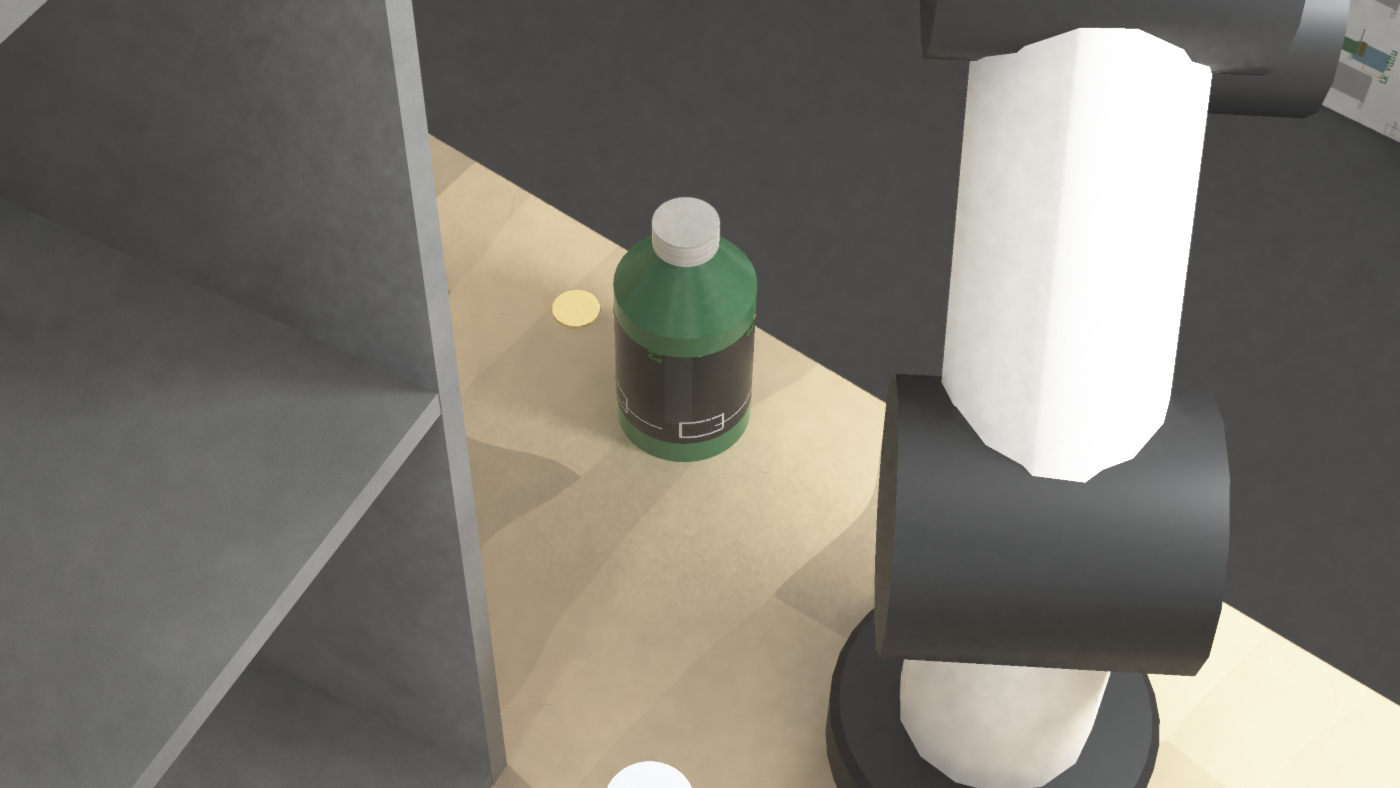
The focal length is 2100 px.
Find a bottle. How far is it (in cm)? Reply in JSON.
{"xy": [684, 336], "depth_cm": 94.2}
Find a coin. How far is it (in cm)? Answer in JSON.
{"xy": [576, 309], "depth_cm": 107.2}
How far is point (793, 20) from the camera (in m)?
2.200
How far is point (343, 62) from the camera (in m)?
0.586
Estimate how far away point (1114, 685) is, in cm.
90.3
